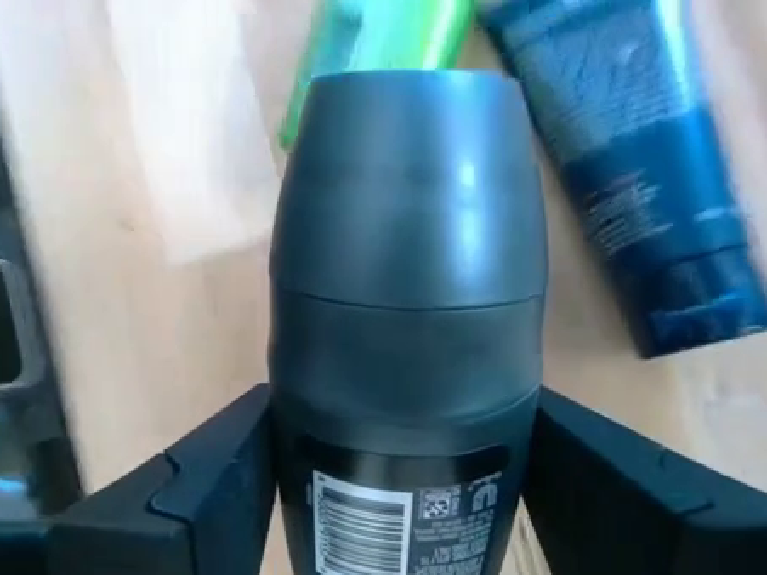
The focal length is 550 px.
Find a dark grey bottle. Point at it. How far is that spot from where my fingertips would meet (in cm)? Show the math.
Where the fingertips would meet: pixel (403, 399), depth ≈ 10.9 cm
Dark grey bottle: pixel (409, 291), depth ≈ 6.9 cm
Ahead = object depth - fingertip depth = 6.9 - 10.9 = -4.0 cm
Right of the fingertips ≈ -0.3 cm
Down from the fingertips ≈ -2.0 cm
Distance = sqrt(ahead^2 + right^2 + down^2) = sqrt((-4.0)^2 + (-0.3)^2 + (-2.0)^2) = 4.5 cm
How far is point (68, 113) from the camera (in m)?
0.183
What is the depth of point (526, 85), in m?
0.135
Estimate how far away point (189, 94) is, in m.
0.171
